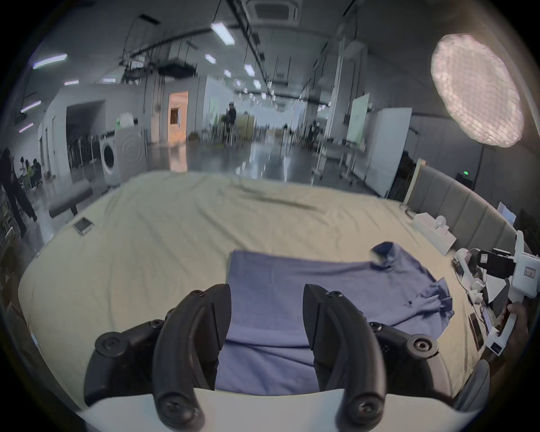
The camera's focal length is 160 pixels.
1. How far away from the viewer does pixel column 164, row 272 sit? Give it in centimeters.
The z-distance from the camera to pixel column 164, row 272 is 29.3 centimeters.
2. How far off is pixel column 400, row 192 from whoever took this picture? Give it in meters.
Pixel column 400, row 192 appears at a camera distance of 2.960 meters.
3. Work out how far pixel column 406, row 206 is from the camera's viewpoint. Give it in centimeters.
The distance between the lens and pixel column 406, row 206 is 94.3 centimeters.
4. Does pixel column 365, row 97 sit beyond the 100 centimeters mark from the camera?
Yes.
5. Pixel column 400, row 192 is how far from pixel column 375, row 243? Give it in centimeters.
As the crow flies, pixel column 375, row 243 to pixel column 400, row 192 is 372.9 centimeters.
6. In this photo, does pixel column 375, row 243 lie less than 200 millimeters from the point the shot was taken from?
No.
